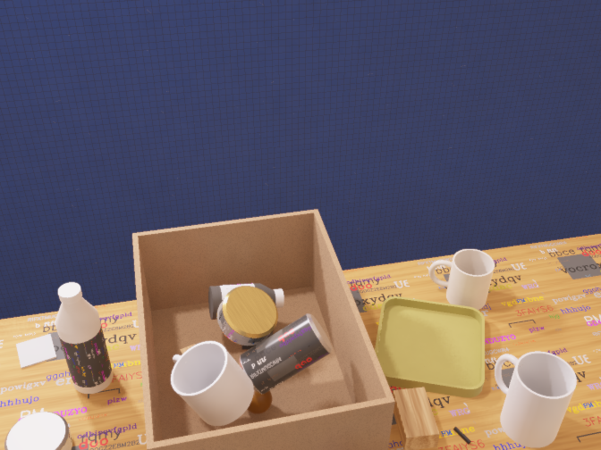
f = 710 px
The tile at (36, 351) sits 115.0 cm from the camera.
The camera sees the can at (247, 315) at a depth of 101.9 cm.
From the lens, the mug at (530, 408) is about 96.9 cm away.
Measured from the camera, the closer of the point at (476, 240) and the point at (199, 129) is the point at (199, 129).
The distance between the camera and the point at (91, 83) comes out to 132.9 cm.
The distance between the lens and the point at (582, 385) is 110.4 cm.
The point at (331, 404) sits 107.2 cm from the camera.
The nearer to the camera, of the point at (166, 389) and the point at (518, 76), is the point at (166, 389).
